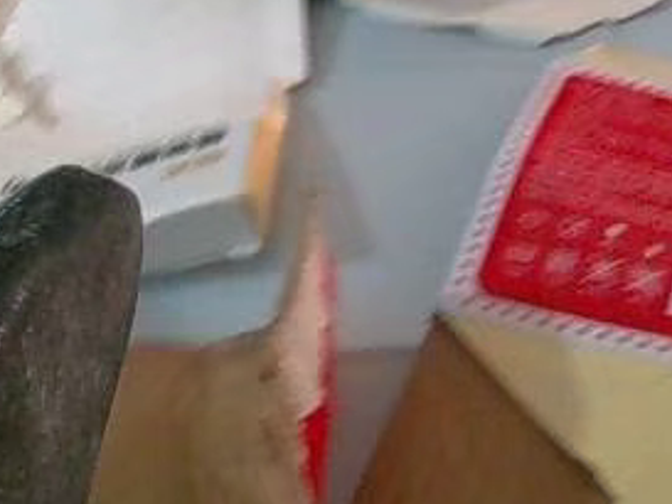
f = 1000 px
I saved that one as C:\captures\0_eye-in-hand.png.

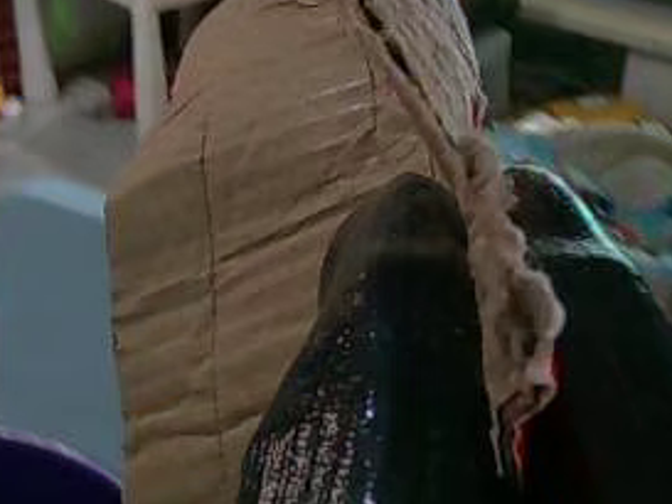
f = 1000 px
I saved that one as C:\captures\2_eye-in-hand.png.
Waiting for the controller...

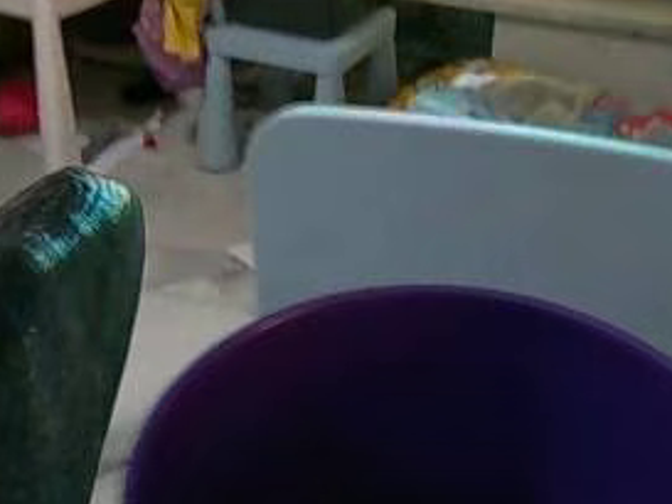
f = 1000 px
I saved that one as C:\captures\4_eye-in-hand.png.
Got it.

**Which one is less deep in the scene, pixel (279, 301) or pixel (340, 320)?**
pixel (340, 320)

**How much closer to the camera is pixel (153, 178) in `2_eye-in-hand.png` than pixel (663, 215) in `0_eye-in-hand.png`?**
5.3 cm

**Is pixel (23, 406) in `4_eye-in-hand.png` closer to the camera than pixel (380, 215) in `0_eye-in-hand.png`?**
yep

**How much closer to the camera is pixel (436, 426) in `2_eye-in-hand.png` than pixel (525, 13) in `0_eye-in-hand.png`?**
21.6 cm

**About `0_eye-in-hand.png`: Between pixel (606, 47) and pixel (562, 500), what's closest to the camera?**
pixel (562, 500)

